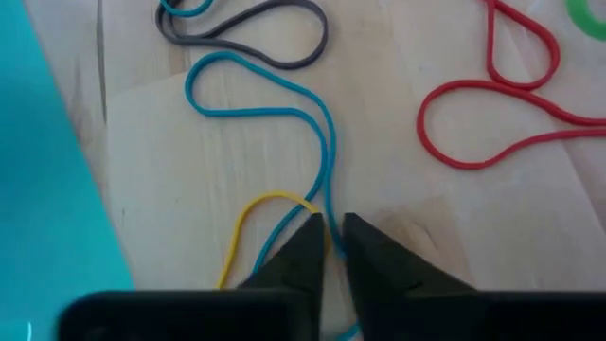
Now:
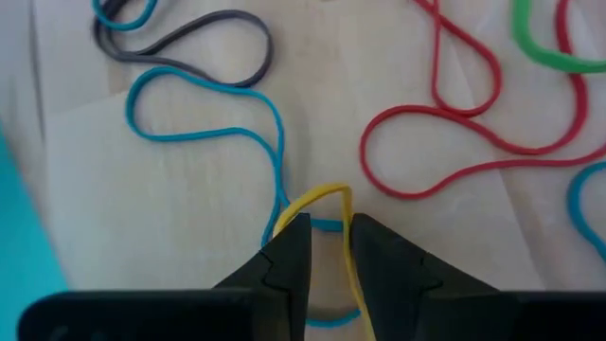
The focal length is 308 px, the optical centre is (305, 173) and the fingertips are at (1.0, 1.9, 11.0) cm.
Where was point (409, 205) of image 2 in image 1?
[469, 175]
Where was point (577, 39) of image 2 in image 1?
out of view
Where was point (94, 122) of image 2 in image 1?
[153, 100]
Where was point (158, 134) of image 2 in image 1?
[215, 109]
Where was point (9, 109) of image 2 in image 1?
[75, 89]
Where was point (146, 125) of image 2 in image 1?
[204, 101]
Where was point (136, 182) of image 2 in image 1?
[193, 154]
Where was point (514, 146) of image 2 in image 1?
[576, 117]
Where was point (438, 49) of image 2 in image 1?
[493, 27]
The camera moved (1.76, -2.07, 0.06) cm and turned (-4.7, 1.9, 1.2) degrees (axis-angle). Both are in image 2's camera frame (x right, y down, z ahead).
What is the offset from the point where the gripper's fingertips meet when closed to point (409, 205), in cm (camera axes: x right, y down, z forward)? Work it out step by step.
Match in image 1: (469, 175)
Lens distortion: small
Corrected for the turn = (469, 175) rotated by (4.7, -1.9, -1.2) degrees = (456, 147)
Parallax in y = 147 − 205 = -58 px
Pixels from centre = 147 − 173 = -26 px
Depth = (focal length × move down − pixels from centre × move ahead) / parallax = (308 × (-2.07) − (-26) × 0.06) / (-58) = (-637.56 − (-1.56)) / (-58) = -636 / (-58) = 11.0 cm
Right of the camera = (x − centre x) × depth / focal length = (409 − 305) × 11.0 / 308 = 3.7 cm
Down from the camera = (y − centre y) × depth / focal length = (205 − 173) × 11.0 / 308 = 1.1 cm
From the fingertips = (right, down, depth) − fingertips = (3.7, 1.1, 11.0) − (1.0, 1.9, 11.0) = (2.7, -0.8, 0.0) cm
Would the fingertips close on that exact spot? maybe
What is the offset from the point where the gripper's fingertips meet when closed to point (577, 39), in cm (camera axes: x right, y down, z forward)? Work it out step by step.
Match in image 1: out of view, so can't triangulate
Depth ≈ 11.0 cm
Right of the camera = (x − centre x) × depth / focal length = (577 − 305) × 11.0 / 308 = 9.7 cm
Down from the camera = (y − centre y) × depth / focal length = (39 − 173) × 11.0 / 308 = -4.8 cm
From the fingertips = (right, down, depth) − fingertips = (9.7, -4.8, 11.0) − (1.0, 1.9, 11.0) = (8.7, -6.7, 0.0) cm
Would the fingertips close on that exact spot? no
